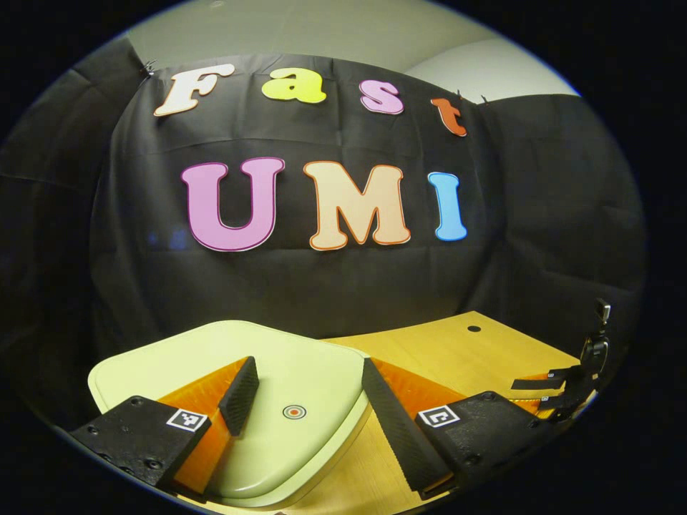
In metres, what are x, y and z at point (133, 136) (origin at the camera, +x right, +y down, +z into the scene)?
(-0.673, -0.483, 0.410)

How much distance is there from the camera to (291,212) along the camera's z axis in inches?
24.29

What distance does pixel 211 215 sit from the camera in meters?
0.540

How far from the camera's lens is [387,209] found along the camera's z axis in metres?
0.717

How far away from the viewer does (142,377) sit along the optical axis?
108 millimetres

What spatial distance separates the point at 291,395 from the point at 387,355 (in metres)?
0.582

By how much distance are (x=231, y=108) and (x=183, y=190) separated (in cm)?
34.8

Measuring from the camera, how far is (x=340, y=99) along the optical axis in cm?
63.6

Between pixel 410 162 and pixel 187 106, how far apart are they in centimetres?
81.1

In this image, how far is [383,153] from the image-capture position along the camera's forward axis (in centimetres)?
70.0

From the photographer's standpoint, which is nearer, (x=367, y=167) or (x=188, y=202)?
(x=188, y=202)

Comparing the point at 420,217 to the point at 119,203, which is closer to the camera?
the point at 119,203

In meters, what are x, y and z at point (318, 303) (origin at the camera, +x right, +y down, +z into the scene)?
(-0.075, 0.160, 0.684)

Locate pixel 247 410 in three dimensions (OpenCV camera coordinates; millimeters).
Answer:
(-50, 99, 93)

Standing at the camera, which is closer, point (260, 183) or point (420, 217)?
point (260, 183)

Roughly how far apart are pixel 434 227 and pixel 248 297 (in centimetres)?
68.0

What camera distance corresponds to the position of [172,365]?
136 mm

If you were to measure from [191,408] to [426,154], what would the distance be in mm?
949

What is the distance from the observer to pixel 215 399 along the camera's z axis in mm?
76

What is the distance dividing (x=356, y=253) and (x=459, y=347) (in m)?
0.498

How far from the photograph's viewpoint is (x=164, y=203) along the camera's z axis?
0.492 m
